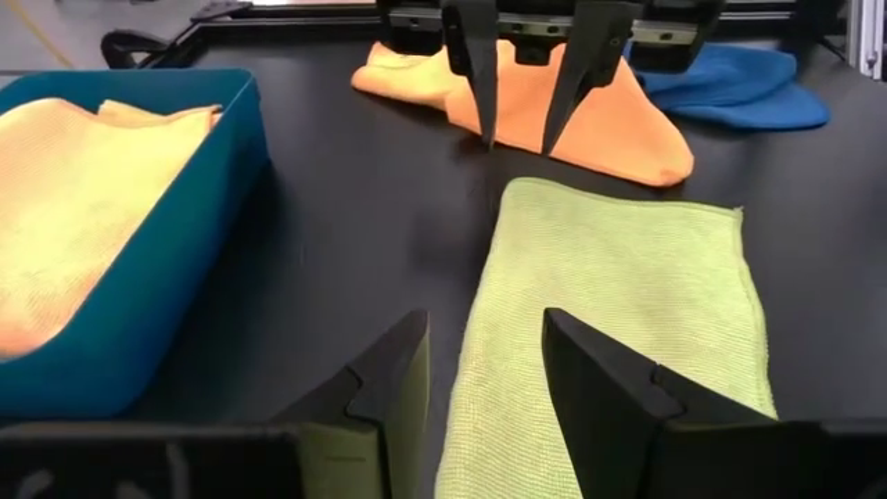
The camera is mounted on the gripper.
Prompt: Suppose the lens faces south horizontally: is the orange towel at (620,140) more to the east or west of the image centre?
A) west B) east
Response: A

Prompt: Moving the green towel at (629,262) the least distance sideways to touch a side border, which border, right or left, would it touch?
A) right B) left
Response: A

